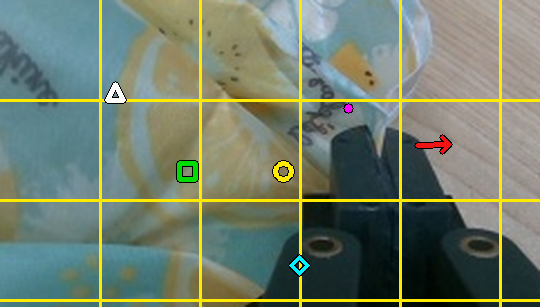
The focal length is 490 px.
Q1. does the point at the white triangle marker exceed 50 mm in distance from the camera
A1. Yes.

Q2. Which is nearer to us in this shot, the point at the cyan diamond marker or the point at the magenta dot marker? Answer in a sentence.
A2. Pretty sure it's the point at the cyan diamond marker.

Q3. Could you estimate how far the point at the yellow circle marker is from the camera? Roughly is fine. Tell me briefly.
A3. I'd say 103 mm.

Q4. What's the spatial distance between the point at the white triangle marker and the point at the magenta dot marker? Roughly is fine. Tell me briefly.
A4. About 48 mm, straight-line.

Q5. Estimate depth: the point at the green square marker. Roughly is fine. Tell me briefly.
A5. Roughly 102 mm from the viewpoint.

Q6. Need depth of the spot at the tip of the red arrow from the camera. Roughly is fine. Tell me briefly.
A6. Maybe 119 mm.

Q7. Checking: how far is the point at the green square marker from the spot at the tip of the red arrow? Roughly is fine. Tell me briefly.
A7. Just about 65 mm.

